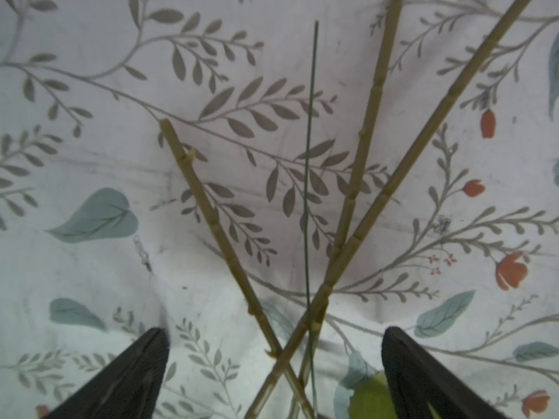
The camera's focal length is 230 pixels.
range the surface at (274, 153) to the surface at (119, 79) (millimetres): 57
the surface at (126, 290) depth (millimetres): 93
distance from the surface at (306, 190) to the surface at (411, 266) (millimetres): 53
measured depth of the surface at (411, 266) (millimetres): 96
